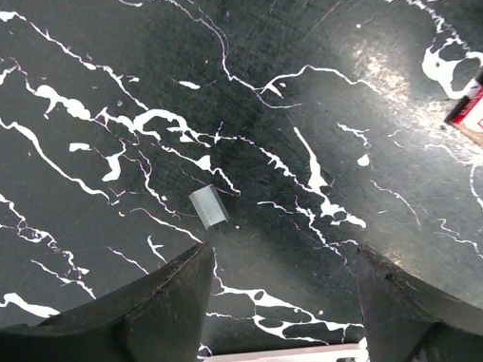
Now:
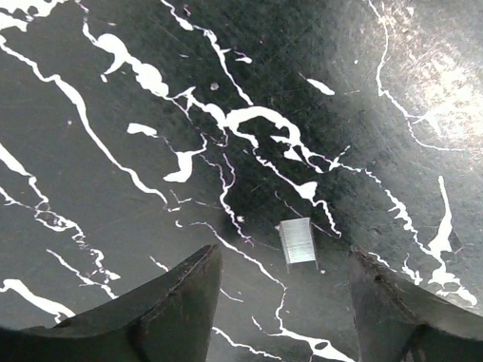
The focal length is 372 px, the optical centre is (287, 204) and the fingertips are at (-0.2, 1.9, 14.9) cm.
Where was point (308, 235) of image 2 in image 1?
[216, 199]
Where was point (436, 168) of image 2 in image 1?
[290, 122]
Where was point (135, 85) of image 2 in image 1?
[67, 115]
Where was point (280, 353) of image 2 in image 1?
[229, 311]
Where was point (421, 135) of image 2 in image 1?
[269, 100]
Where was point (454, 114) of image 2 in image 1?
[285, 79]
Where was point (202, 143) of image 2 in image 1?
[122, 146]
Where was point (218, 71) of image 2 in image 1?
[119, 92]
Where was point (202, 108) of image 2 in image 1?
[115, 121]
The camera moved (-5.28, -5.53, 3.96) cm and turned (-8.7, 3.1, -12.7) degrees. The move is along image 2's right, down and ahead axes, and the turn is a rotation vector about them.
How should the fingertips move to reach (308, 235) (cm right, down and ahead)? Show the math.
Match in image 1: (216, 199)
Lens distortion: small
With the camera's turn undone = (216, 199) rotated by (8.7, -3.1, 12.7) degrees = (203, 124)
Shift in y = 124 - 235 = -111 px
Pixels from centre = 124 - 204 = -80 px
Depth = (focal length * move down - pixels from centre * move ahead) / shift = (372 * (-5.53) - (-80) * 3.96) / (-111) = (-2057.16 - (-316.8)) / (-111) = -1740.36 / (-111) = 15.7 cm
Right of the camera = (x - centre x) * depth / focal length = (308 - 287) * 15.7 / 372 = 0.9 cm
Down from the camera = (y - centre y) * depth / focal length = (235 - 204) * 15.7 / 372 = 1.3 cm
Offset = (right, down, depth) - fingertips = (0.9, 1.3, 15.7) - (-0.2, 1.9, 14.9) = (1.1, -0.6, 0.8) cm
Between the fingers? maybe
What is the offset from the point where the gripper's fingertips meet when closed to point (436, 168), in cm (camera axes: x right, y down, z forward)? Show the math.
Match in image 1: (290, 122)
Lens distortion: small
With the camera's turn undone = (290, 122) rotated by (8.7, -3.1, 12.7) degrees = (295, 61)
Shift in x = 295 - 436 = -141 px
Pixels from centre = 295 - 287 = 8 px
Depth = (focal length * move right - pixels from centre * move ahead) / shift = (372 * (-5.28) - 8 * 3.96) / (-141) = (-1964.16 - 31.68) / (-141) = -1995.84 / (-141) = 14.2 cm
Right of the camera = (x - centre x) * depth / focal length = (436 - 287) * 14.2 / 372 = 5.7 cm
Down from the camera = (y - centre y) * depth / focal length = (168 - 204) * 14.2 / 372 = -1.4 cm
Offset = (right, down, depth) - fingertips = (5.7, -1.4, 14.2) - (-0.2, 1.9, 14.9) = (5.9, -3.3, -0.7) cm
Between the fingers? no
